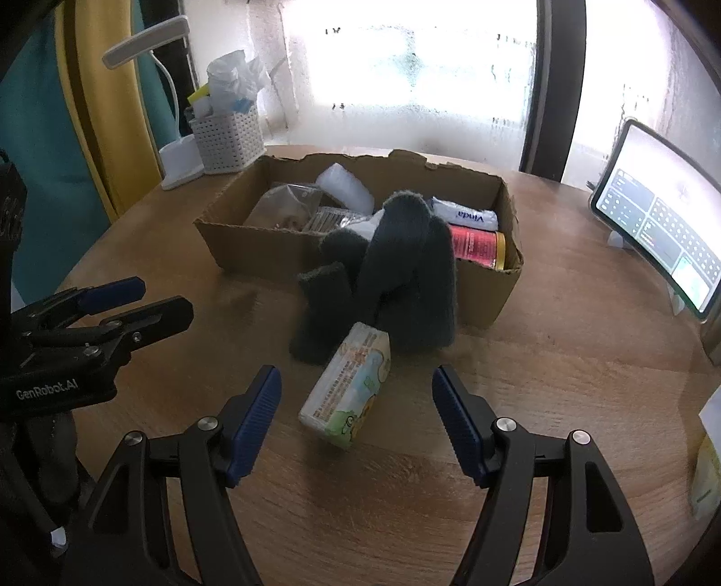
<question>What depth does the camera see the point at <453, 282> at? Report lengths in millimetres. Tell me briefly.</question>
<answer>Maybe 145 millimeters.</answer>
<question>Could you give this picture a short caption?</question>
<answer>Robot gripper reaching for a small packet</answer>
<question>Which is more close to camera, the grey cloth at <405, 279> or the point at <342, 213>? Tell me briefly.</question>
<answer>The grey cloth at <405, 279>, by the look of it.</answer>
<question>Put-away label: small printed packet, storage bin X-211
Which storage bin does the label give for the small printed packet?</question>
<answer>The label gives storage bin X-211.</answer>
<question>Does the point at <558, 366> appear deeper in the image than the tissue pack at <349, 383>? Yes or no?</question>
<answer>Yes.</answer>
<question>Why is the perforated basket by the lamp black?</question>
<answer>It's white, not black.</answer>
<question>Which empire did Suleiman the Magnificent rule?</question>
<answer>Suleiman the Magnificent ruled the Ottoman Empire.</answer>
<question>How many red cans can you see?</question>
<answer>I can see one red can.</answer>
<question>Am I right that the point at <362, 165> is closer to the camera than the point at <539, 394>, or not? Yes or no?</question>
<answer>No.</answer>
